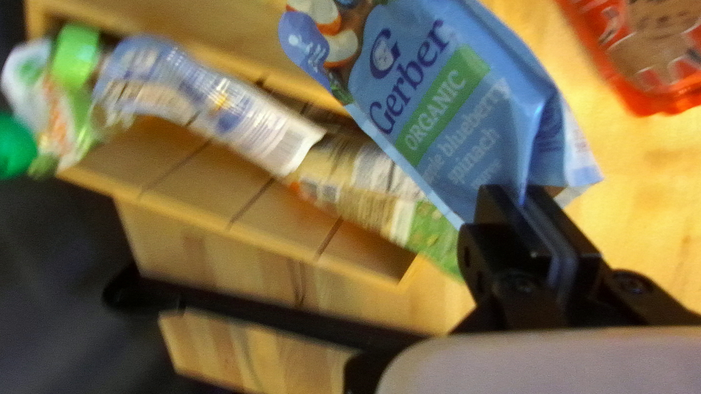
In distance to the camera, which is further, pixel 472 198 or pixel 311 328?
pixel 311 328

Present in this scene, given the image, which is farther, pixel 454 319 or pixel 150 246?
pixel 150 246

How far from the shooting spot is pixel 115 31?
260mm

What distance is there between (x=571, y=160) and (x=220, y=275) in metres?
0.414

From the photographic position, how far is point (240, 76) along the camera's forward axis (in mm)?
275

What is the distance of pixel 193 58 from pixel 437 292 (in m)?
0.262

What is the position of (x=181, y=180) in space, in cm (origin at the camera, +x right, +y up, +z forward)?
(-11.9, 1.1, 35.4)

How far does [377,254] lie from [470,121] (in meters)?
0.222

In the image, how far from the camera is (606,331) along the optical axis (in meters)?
0.087

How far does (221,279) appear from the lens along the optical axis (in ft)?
1.664

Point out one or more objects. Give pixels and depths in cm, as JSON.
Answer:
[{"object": "blue pouch", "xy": [438, 95], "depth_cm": 15.7}]

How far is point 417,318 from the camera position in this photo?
17.35 inches

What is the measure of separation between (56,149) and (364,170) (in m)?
0.179

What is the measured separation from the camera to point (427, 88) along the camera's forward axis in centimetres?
15.9

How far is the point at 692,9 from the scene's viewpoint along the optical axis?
0.240 metres

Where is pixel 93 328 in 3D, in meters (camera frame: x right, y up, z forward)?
(-0.343, -0.177, 0.664)

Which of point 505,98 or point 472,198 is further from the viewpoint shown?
point 472,198

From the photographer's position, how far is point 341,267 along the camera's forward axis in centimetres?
34.9
